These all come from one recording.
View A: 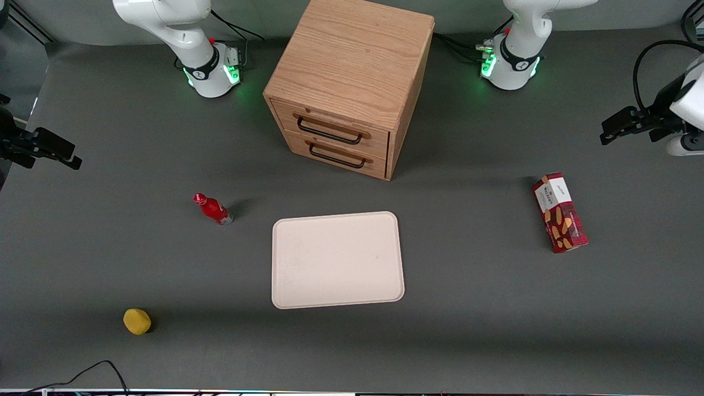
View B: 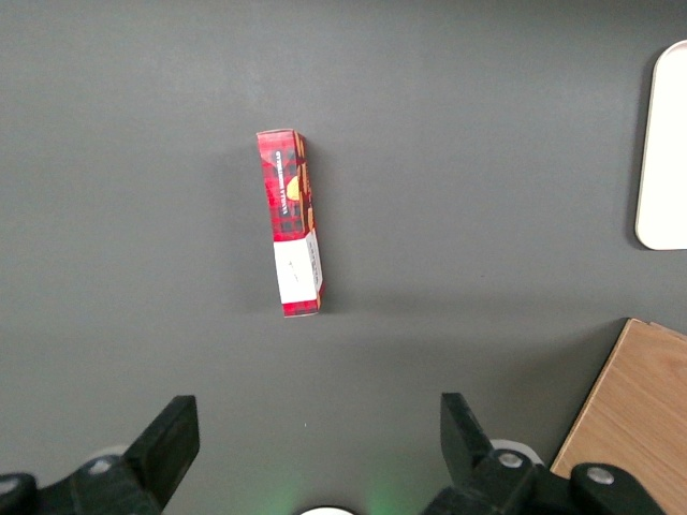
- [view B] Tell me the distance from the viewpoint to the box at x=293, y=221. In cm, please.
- ~46.7 cm
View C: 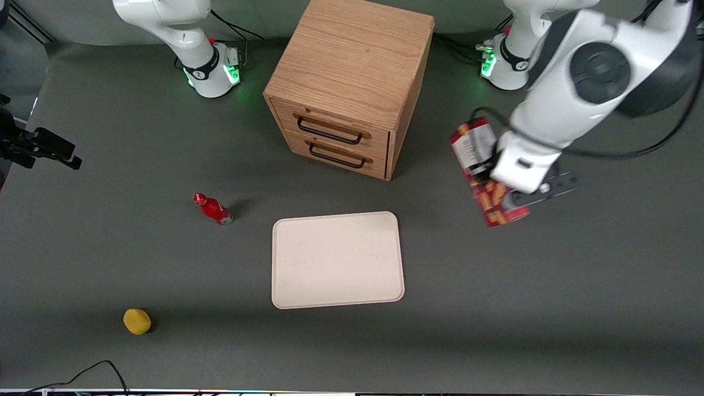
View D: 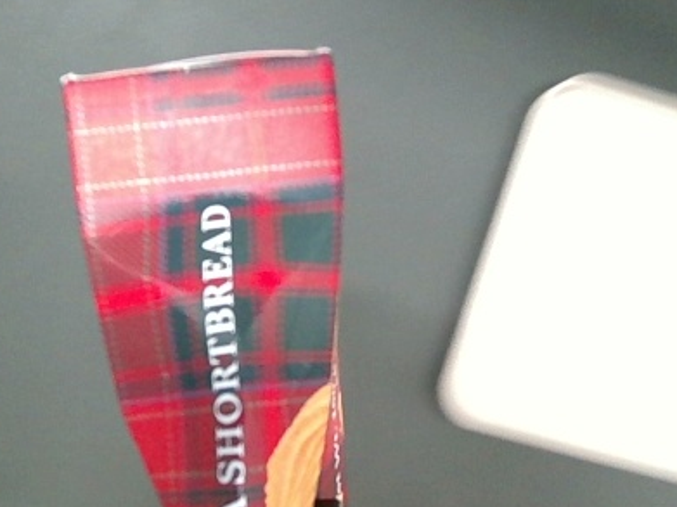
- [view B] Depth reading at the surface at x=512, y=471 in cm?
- ~9.8 cm
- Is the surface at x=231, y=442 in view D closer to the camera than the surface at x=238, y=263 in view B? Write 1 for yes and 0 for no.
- 1
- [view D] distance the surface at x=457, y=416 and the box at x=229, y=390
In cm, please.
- ~45.3 cm
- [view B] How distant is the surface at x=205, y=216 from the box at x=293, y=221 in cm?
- ~16.6 cm
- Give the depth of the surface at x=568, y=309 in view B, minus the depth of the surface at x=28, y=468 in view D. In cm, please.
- 9.5 cm
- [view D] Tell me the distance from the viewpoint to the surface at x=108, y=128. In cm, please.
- ~9.2 cm
